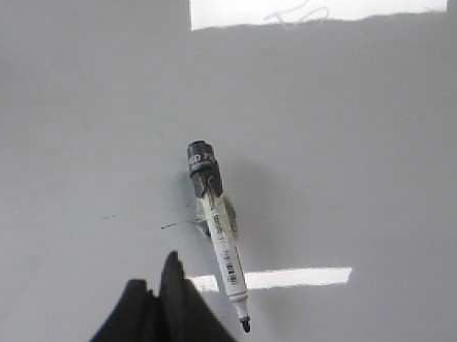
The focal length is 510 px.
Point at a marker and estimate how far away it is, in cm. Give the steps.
Position in the image: (204, 165)
Edges: (196, 141), (247, 332)
Size in the image = √((247 - 196)² + (332 - 141)²) = 198 px
Real size ≈ 13.8 cm
Distance = focal length × real size / size in the image = 510 × 13.8 / 198 = 35.5 cm
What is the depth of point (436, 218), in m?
0.38
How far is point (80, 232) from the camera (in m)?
0.38
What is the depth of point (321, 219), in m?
0.38
